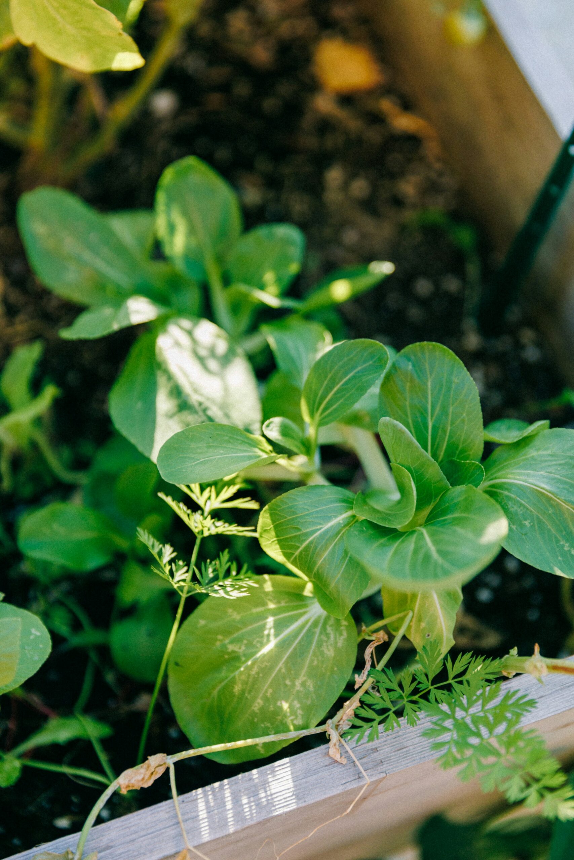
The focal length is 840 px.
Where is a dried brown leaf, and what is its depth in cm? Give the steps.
Position in the image: (369, 656)
Edge pixels: (355, 689), (382, 630)
Size in pixels = sqrt((382 - 355)^2 + (689 - 630)^2) = 65 px
Physical size: about 2.9 cm
Distance from the camera = focal length * physical size / size in pixels = 840 * 2.9 / 65 = 37.5 cm
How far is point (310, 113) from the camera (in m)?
0.667
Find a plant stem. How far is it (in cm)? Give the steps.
Position in the image: (167, 654)
Edge pixels: (136, 763), (200, 538)
Size in pixels = sqrt((200 - 136)^2 + (763 - 538)^2) = 234 px
Physical size: about 11.3 cm
Distance from the camera = focal length * physical size / size in pixels = 840 * 11.3 / 234 = 40.6 cm
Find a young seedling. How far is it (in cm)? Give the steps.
Position in the image: (178, 296)
Edge pixels: (18, 218), (317, 352)
Size in pixels = sqrt((317 - 18)^2 + (352 - 218)^2) = 328 px
Physical size: about 20.0 cm
Distance from the camera = focal length * physical size / size in pixels = 840 * 20.0 / 328 = 51.2 cm
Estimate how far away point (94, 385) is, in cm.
58.5
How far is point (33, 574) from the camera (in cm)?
49.9
